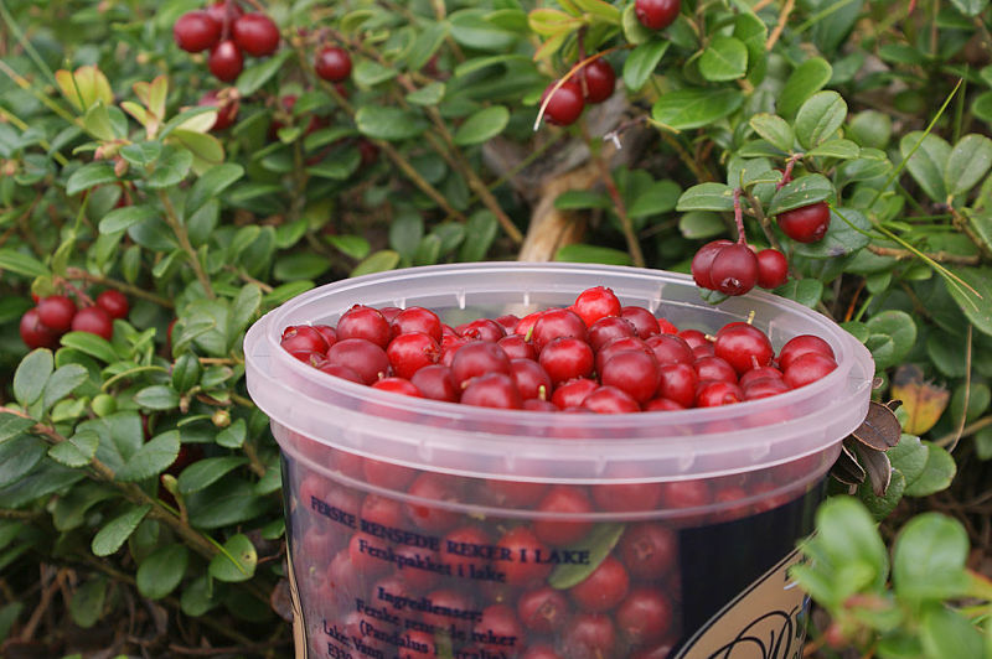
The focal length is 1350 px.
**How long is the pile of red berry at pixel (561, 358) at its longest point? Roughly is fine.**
4 inches

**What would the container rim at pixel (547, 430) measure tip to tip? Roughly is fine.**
4 inches

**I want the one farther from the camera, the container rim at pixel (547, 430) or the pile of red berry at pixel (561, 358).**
the pile of red berry

